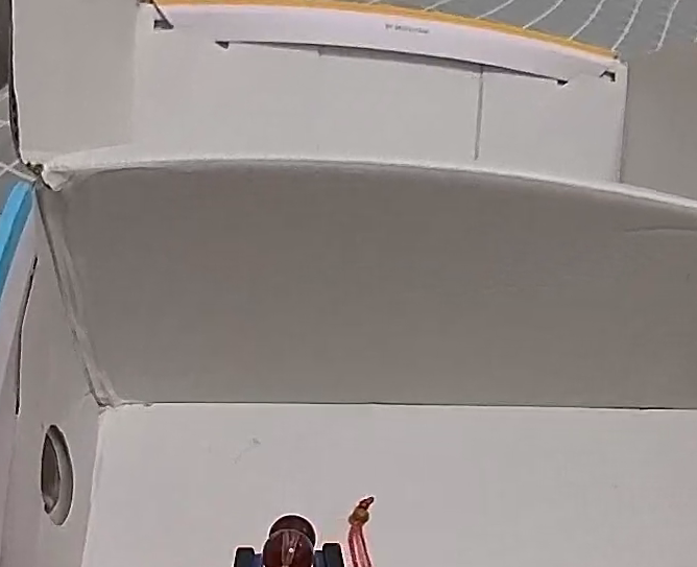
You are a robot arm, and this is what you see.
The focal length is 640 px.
Subtracting the depth of the spot at (111, 380) from that of the spot at (659, 43) gives 54.0cm.
From the look of it, the spot at (179, 495) is 23.2cm from the camera.
The vector from the spot at (486, 146) to the spot at (641, 247) has a length of 22.2cm.
The 3D distance between the spot at (111, 380) and the spot at (659, 43) comes to 85.3cm.
The spot at (179, 495) lies at a distance from the spot at (295, 213) of about 11.8cm.
The range from the camera to the spot at (171, 124) is 39.4cm.
From the lens, the spot at (295, 213) is about 20.2cm away.
In camera coordinates, the spot at (641, 247) has a depth of 22.3cm.
